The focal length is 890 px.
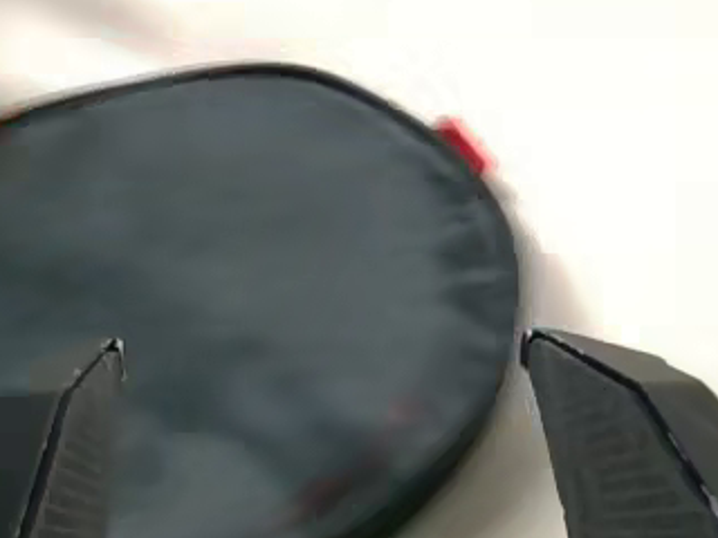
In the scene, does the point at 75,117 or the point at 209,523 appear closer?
the point at 209,523

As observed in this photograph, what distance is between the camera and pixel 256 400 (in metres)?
0.20

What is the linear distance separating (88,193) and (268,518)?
0.365 feet

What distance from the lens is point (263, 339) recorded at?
0.21 metres

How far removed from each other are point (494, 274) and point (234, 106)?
0.314 ft

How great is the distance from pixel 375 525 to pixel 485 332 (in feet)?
0.19

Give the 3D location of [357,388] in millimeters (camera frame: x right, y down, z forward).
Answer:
(-1, 27, 203)

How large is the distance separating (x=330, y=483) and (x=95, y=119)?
139 millimetres

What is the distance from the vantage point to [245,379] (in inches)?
8.04

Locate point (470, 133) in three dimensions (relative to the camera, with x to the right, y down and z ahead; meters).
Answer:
(0.032, -0.040, 0.272)

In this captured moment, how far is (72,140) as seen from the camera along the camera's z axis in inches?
10.07

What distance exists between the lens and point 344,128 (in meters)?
0.26

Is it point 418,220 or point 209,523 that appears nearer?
point 209,523

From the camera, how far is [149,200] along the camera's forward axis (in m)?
0.24

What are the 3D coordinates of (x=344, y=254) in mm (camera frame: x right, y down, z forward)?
(-4, -4, 229)

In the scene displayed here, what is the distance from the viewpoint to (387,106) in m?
0.27

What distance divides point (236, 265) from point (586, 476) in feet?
0.48

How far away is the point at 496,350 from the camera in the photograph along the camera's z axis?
0.21 m

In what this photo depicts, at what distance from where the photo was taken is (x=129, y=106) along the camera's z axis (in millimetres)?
265
